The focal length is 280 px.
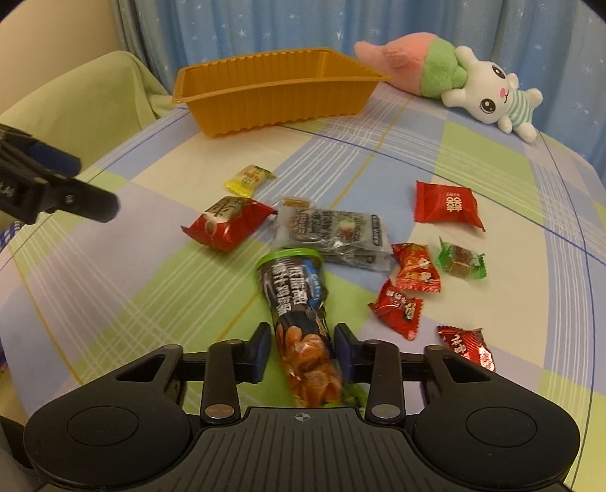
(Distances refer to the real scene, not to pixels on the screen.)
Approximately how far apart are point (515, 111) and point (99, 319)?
0.630 metres

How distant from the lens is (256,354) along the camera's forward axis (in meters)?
0.095

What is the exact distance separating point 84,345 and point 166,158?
0.236 m

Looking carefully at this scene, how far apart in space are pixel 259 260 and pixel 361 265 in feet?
0.235

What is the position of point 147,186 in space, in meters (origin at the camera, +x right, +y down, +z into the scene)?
(-0.168, -0.082, 0.268)

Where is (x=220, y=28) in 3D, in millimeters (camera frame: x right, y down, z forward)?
(-301, -863, 748)

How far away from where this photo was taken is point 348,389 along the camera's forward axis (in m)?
0.118

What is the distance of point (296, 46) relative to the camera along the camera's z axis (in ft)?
2.205

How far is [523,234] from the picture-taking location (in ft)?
0.727

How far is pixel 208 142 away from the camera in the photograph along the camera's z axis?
31.6 cm

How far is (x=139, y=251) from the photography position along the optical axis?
8.38 inches

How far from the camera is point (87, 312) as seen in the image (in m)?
0.177

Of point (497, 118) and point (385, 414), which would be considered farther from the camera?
point (497, 118)

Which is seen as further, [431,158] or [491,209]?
[431,158]

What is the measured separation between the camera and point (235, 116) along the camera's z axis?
0.293m

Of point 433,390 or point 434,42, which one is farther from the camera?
point 434,42

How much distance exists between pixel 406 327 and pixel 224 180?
21.3 centimetres
